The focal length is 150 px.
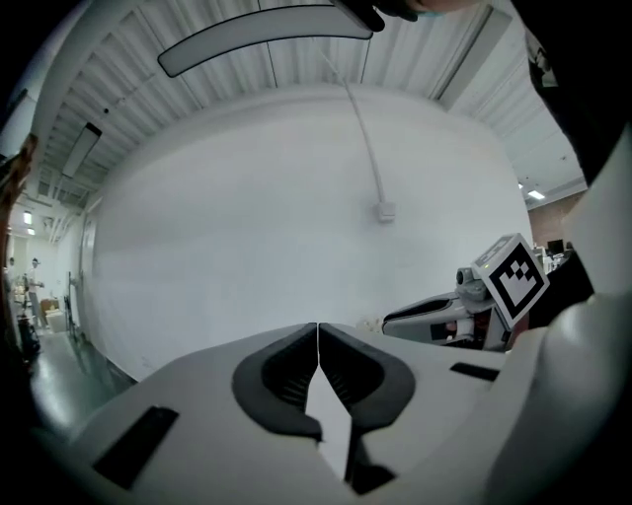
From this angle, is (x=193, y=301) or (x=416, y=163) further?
(x=416, y=163)

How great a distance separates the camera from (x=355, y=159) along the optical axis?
724 millimetres

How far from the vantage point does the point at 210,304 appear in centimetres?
64.9

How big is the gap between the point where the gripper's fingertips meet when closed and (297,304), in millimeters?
578

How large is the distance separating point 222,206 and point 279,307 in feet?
1.968

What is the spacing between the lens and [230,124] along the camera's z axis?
772 mm

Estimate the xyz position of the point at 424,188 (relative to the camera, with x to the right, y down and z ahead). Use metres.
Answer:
(0.615, -0.358, 0.703)

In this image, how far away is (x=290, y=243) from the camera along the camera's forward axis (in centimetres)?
67.9

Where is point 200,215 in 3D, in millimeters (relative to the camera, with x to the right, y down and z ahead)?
(-640, -202, 699)

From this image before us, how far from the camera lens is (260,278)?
663 millimetres

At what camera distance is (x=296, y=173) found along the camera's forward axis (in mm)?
717

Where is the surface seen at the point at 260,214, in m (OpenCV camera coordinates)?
(-0.273, -0.183, 0.695)

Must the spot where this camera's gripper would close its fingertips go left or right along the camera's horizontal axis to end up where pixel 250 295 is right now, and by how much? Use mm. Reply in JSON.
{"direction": "left", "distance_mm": 317}

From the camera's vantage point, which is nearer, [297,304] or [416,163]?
[297,304]

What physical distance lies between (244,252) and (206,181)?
52.1cm

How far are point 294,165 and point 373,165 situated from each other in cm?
42.8

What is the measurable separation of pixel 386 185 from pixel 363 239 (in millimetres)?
325

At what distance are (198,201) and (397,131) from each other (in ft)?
4.301

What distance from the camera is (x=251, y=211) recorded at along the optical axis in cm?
69.7

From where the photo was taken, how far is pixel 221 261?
672 mm

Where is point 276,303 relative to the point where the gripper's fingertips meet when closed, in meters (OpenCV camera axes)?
(-0.186, 0.185, 0.541)

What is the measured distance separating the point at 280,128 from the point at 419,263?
1.108 metres

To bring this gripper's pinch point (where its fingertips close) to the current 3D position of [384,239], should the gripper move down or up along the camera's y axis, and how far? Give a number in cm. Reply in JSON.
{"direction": "up", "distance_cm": 11.3}

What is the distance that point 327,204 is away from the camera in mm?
697
